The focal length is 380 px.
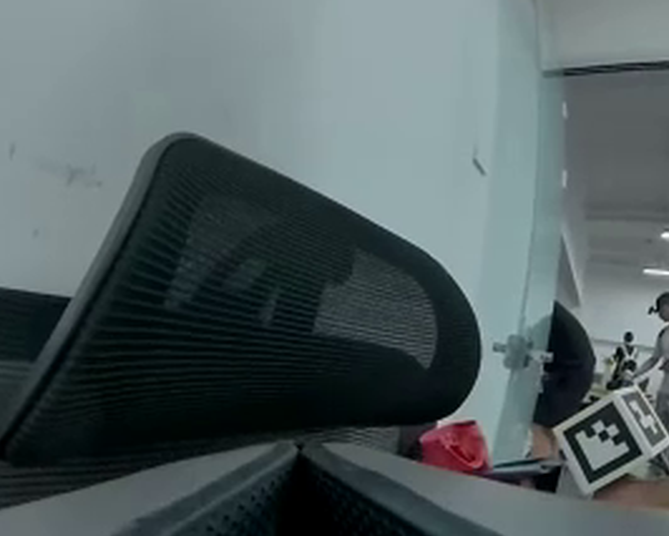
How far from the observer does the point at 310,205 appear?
0.853ft

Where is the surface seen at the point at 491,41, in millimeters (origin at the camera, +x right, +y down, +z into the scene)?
(462, -642, 962)

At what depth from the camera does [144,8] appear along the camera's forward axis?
0.25 m

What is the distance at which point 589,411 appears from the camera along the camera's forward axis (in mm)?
291

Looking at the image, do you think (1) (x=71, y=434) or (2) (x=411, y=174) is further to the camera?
(2) (x=411, y=174)

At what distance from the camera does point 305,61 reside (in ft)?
1.32

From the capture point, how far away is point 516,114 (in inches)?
44.22

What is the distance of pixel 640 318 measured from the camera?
5306 millimetres

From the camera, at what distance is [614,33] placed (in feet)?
4.88

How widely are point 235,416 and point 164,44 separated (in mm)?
296

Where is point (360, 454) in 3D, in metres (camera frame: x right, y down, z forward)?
(0.008, 0.052, 0.101)

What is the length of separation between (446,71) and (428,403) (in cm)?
65.9

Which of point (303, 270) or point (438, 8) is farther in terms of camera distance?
point (438, 8)

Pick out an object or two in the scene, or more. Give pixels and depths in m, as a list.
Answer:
- headrest (242, 308): 0.194 m
- red cloth (453, 441): 0.389 m

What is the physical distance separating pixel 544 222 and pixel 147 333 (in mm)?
1466

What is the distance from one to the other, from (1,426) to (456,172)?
801 mm

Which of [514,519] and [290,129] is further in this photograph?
[290,129]

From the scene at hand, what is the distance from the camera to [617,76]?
60.29 inches
